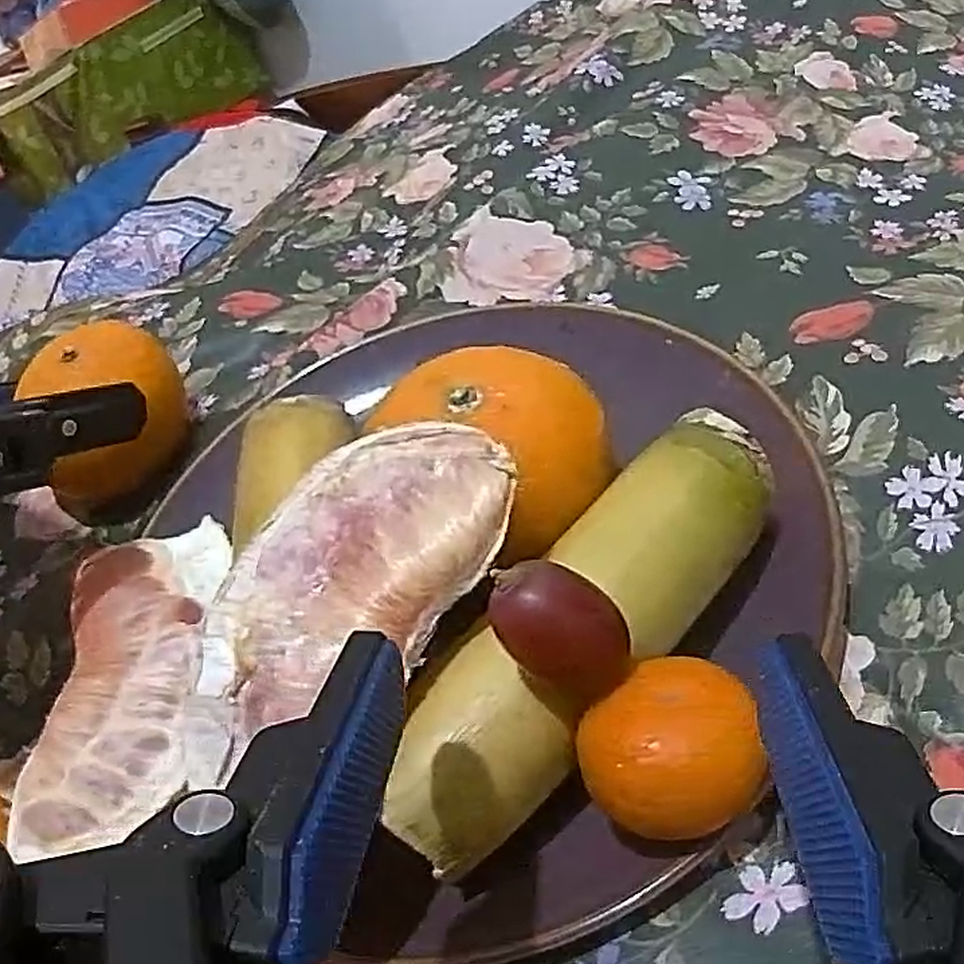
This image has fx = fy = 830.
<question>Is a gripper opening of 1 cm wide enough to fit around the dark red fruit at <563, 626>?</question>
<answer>no</answer>
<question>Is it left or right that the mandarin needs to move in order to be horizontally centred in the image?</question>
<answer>left</answer>
